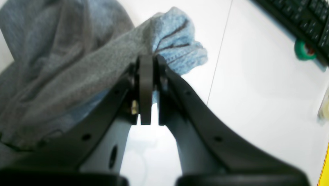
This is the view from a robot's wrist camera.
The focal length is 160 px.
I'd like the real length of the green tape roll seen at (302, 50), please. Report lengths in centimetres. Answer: 5.0 cm.
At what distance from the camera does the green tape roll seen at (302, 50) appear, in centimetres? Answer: I'd say 33.7 cm.
